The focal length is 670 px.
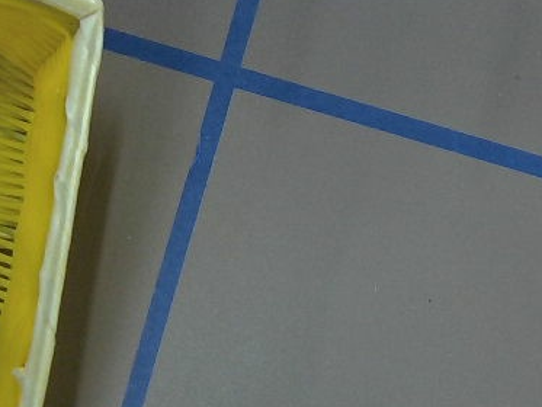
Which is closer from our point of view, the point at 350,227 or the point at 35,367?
the point at 35,367

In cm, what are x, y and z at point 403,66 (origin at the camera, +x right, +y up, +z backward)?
(6.4, 6.6, -32.0)

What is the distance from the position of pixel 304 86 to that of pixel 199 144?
57 mm

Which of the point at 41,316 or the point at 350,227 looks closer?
the point at 41,316

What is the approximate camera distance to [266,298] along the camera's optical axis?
1.083ft

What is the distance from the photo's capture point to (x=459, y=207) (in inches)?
12.92

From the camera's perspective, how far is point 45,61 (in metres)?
0.28

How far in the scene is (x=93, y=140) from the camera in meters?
0.32

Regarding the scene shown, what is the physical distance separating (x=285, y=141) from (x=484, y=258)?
4.51 inches

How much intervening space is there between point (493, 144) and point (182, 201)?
154mm

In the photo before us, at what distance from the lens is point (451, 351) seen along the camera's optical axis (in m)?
0.34

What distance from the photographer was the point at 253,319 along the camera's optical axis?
1.085ft

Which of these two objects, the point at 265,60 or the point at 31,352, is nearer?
the point at 31,352

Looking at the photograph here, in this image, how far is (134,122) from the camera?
0.32m

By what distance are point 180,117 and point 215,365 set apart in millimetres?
123

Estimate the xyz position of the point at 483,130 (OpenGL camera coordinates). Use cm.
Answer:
(10.4, 3.6, -32.4)

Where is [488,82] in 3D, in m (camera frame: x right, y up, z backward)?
(0.106, 0.059, -0.321)

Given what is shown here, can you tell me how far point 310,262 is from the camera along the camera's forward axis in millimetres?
329

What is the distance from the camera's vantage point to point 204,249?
0.33 m

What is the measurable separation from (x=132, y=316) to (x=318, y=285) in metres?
0.09

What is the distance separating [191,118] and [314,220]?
77 mm
